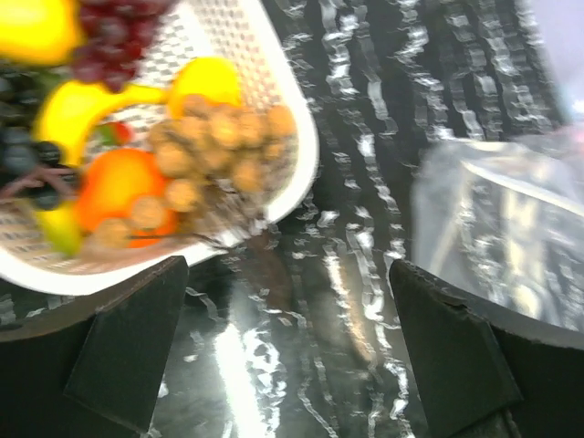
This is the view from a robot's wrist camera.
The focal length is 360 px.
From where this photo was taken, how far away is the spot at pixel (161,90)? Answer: 324 mm
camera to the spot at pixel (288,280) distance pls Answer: 351 mm
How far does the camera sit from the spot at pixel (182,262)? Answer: 147 mm
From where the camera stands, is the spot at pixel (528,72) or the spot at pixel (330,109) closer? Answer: the spot at pixel (330,109)
